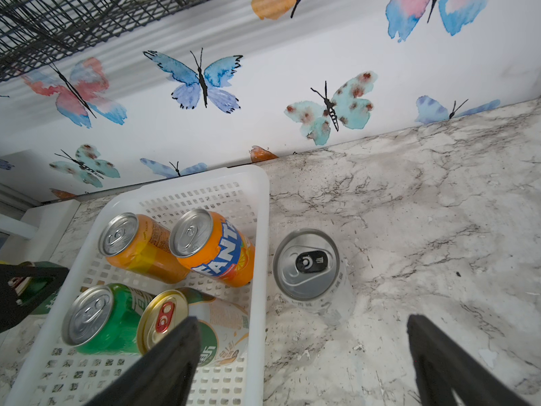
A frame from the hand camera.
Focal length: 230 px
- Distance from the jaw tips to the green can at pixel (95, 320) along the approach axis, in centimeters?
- Roughly 8.8 centimeters.
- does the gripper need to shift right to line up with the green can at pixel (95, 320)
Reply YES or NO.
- NO.
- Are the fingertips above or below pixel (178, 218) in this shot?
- In the shot, the fingertips are below pixel (178, 218).
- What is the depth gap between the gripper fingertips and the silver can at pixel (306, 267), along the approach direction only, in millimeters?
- Around 71 millimeters forward.
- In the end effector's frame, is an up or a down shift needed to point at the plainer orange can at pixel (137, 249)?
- Move down.
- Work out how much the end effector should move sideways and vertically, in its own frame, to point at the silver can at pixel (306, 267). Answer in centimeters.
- Move 0.5 centimeters right and 3.1 centimeters down.
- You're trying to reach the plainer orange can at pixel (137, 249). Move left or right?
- Left, as far as I can tell.
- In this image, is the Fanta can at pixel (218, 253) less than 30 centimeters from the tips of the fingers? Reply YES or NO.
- YES.
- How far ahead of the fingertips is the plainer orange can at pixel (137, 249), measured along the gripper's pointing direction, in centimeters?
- 15.4 centimeters in the pointing direction.
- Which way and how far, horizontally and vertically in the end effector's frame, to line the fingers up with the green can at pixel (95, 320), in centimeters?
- It's 20.3 centimeters left and 11.0 centimeters down.
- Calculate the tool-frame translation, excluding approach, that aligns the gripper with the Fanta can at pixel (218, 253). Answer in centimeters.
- Shift 8.9 centimeters left and 6.9 centimeters down.
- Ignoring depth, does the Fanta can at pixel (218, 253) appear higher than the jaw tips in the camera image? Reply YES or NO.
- YES.
